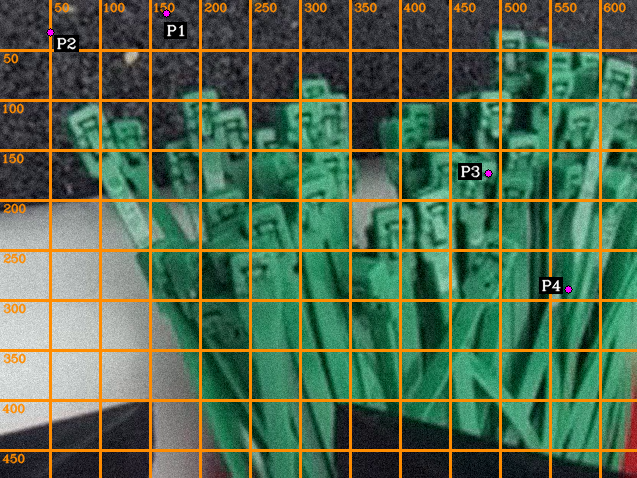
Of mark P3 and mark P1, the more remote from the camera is mark P1.
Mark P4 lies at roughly 0.160 meters from the camera.
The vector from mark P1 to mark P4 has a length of 0.137 meters.
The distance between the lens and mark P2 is 0.184 meters.
